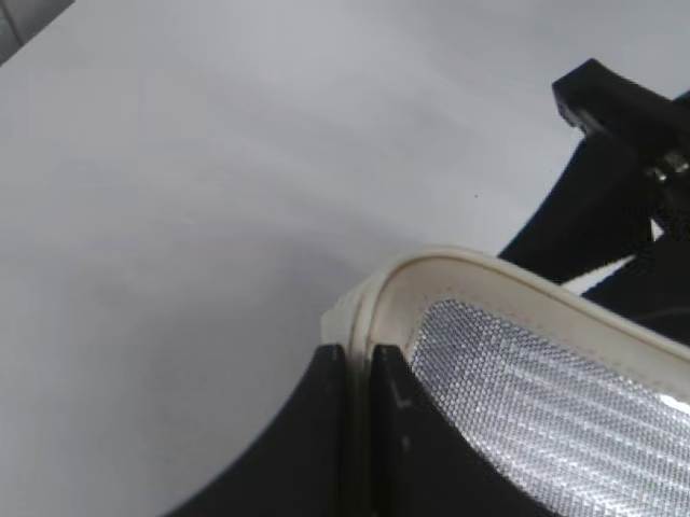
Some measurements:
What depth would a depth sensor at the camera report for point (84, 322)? About 228 mm.
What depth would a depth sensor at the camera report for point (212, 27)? About 327 mm.
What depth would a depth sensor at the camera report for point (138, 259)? About 246 mm.
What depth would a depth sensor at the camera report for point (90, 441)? About 207 mm.
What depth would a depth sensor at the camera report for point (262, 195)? About 276 mm.
